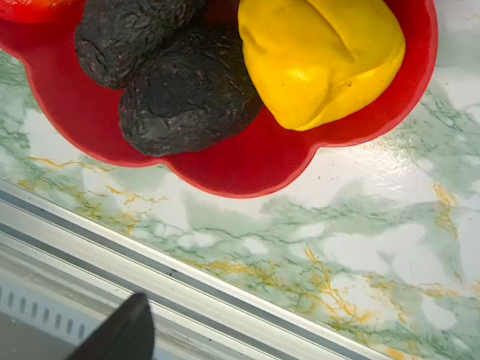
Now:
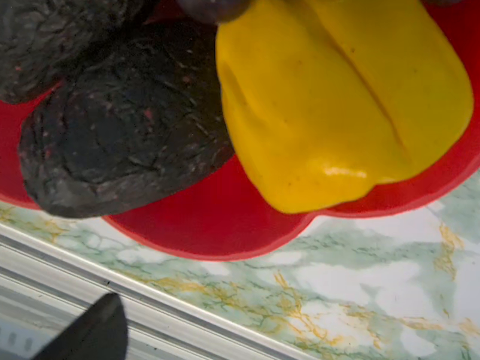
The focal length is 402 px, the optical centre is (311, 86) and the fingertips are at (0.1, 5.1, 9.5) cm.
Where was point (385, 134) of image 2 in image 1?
[331, 44]
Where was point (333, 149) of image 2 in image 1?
[302, 55]
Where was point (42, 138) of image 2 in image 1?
[135, 93]
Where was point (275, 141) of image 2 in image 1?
[271, 56]
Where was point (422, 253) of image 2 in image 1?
[424, 214]
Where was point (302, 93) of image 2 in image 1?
[285, 25]
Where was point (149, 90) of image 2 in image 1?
[200, 59]
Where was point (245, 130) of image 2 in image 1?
[255, 58]
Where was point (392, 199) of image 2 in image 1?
[368, 125]
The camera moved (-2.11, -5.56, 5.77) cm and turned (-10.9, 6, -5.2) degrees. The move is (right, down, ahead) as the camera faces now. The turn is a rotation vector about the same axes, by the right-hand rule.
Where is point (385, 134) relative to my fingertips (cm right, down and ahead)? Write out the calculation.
In image 1: (331, 44)
Lens distortion: small
Without the rotation = (331, 44) rotated by (10.9, -6, 5.2) degrees = (296, -36)
Parallax in y = -36 - 134 = -170 px
Pixels from centre = -36 - 86 = -122 px
Depth = (focal length * move down - pixels from centre * move ahead) / parallax = (402 * (-5.56) - (-122) * 5.77) / (-170) = (-2235.12 - (-703.94)) / (-170) = -1531.18 / (-170) = 9.0 cm
Right of the camera = (x - centre x) * depth / focal length = (385 - 311) * 9.0 / 402 = 1.7 cm
Down from the camera = (y - centre y) * depth / focal length = (134 - 86) * 9.0 / 402 = 1.1 cm
From the fingertips = (right, down, depth) - fingertips = (1.7, 1.1, 9.0) - (0.1, 5.1, 9.5) = (1.6, -4.0, -0.5) cm
Between the fingers? no
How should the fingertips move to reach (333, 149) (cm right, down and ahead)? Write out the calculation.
In image 1: (302, 55)
Lens distortion: small
Without the rotation = (302, 55) rotated by (10.9, -6, 5.2) degrees = (265, -27)
Parallax in y = -27 - 149 = -176 px
Pixels from centre = -27 - 86 = -113 px
Depth = (focal length * move down - pixels from centre * move ahead) / parallax = (402 * (-5.56) - (-113) * 5.77) / (-176) = (-2235.12 - (-652.01)) / (-176) = -1583.11 / (-176) = 9.0 cm
Right of the camera = (x - centre x) * depth / focal length = (333 - 311) * 9.0 / 402 = 0.5 cm
Down from the camera = (y - centre y) * depth / focal length = (149 - 86) * 9.0 / 402 = 1.4 cm
From the fingertips = (right, down, depth) - fingertips = (0.5, 1.4, 9.0) - (0.1, 5.1, 9.5) = (0.4, -3.7, -0.5) cm
Between the fingers? no
